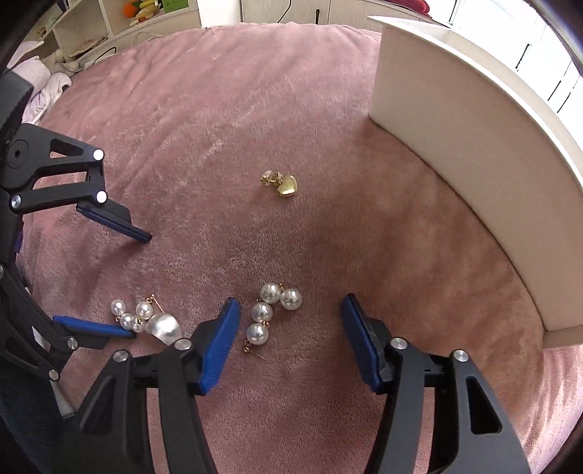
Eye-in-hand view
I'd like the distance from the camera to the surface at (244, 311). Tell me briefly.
Around 4.5 inches.
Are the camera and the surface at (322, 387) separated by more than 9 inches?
no
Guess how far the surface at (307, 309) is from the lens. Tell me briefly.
4.5 inches from the camera.
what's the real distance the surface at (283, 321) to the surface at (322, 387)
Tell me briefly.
That's roughly 1.6 inches.
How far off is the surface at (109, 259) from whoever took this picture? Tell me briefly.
4.9 inches from the camera.
